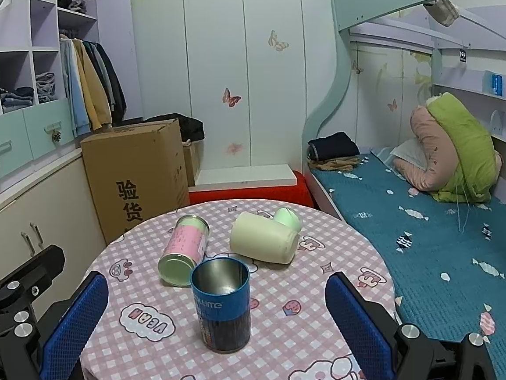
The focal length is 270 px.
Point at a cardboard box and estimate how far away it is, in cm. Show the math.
Pixel: (193, 147)
Edges: (193, 142), (195, 181)
Span in pixels = sqrt((195 - 193)^2 + (181 - 142)^2) = 39 px
Real span: about 24.5 cm
Depth = focal length * real span / span in pixels = 270 * 24.5 / 39 = 169.6 cm
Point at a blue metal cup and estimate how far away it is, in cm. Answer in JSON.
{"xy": [220, 286], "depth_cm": 30.7}
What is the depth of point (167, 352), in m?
0.311
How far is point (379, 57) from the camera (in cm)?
146.1
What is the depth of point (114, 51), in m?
1.538
